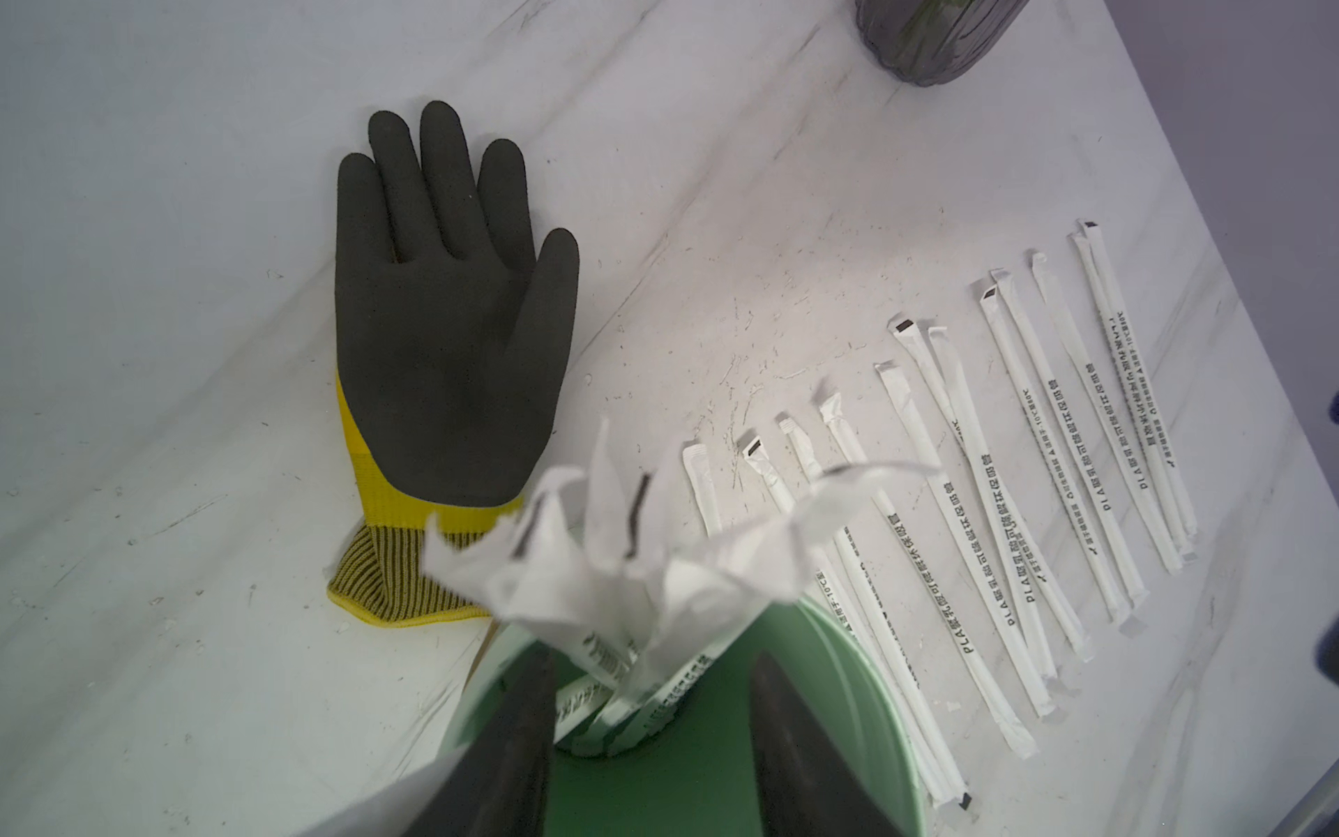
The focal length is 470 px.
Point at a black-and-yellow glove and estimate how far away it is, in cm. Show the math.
Location: (453, 312)
Edges: (449, 619), (460, 123)
Span in the image = sqrt((460 - 449)^2 + (619 - 123)^2) = 496 px
Actual span ≈ 23.0 cm
Depth = focal length * actual span / span in the image = 470 * 23.0 / 496 = 21.8 cm
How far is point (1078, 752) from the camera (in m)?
0.293
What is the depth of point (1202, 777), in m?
0.312
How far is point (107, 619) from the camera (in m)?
0.199
